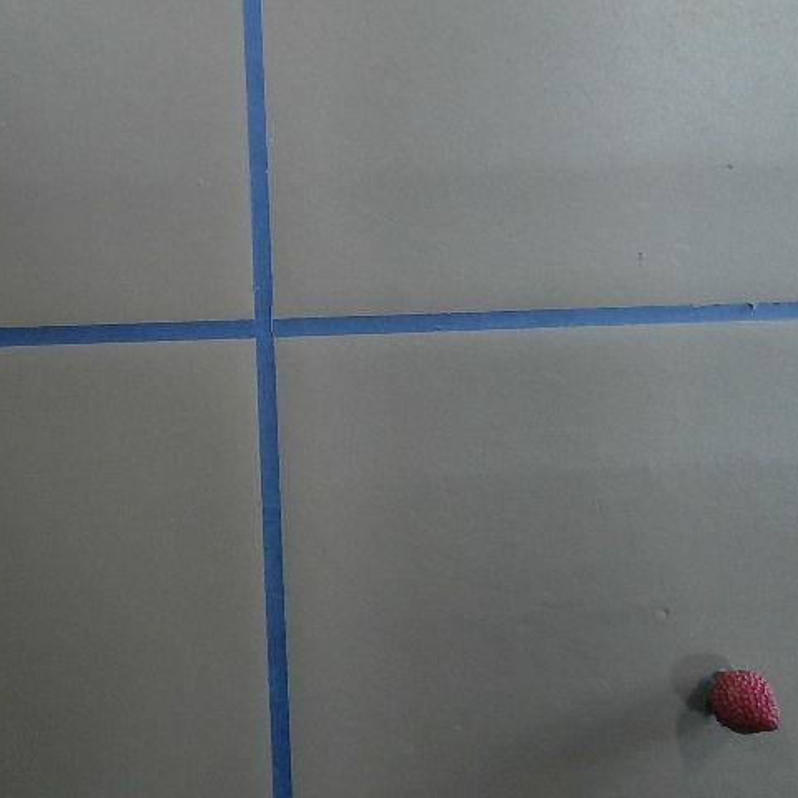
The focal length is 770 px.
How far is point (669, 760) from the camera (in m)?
0.405
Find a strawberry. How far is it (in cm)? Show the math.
Position in the image: (742, 699)
Endpoints: (743, 670), (743, 733)
Apparent size = 733 - 670 = 63 px
True size: about 3.0 cm
Distance from the camera = focal length * true size / apparent size = 770 * 3.0 / 63 = 36.7 cm
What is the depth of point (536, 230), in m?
0.417
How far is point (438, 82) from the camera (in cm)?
41.7
